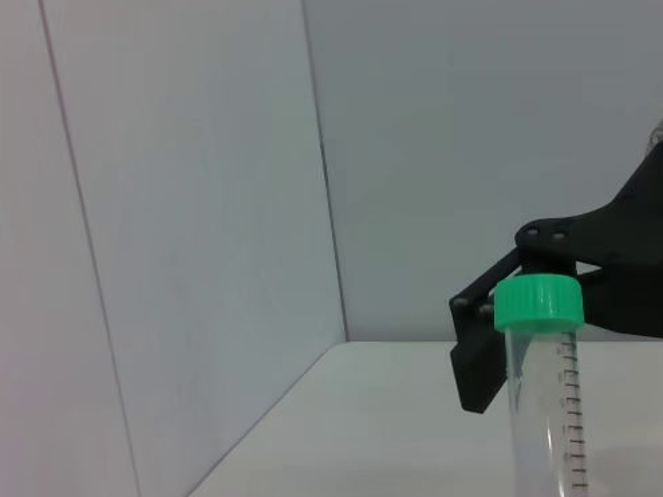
Q1. how far away is the point at column 121, row 237 from the camera in this shot
Measure in centimeters.
A1. The camera is 52.8 cm from the point at column 121, row 237.

Q2. how far away is the point at column 255, row 260 from the camera in this shot
Measure in centimeters.
A2. The camera is 69.7 cm from the point at column 255, row 260.

Q3. how far away is the point at column 330, row 48 from the camera in this shot
Measure in centimeters.
A3. The camera is 79.2 cm from the point at column 330, row 48.

Q4. how far away is the point at column 634, row 50 from the camera in this shot
Measure in centimeters.
A4. The camera is 70.2 cm from the point at column 634, row 50.

Q5. how far away is the point at column 0, row 440 from the camera in this shot
Measure in centimeters.
A5. The camera is 43.5 cm from the point at column 0, row 440.

Q6. how far away is the point at column 622, row 385 from the camera in this shot
Measure in centimeters.
A6. The camera is 69.7 cm from the point at column 622, row 385.

Q7. Quick one: depth of the point at column 111, row 433? Measure in centimeters.
A7. It's about 51.9 cm away.

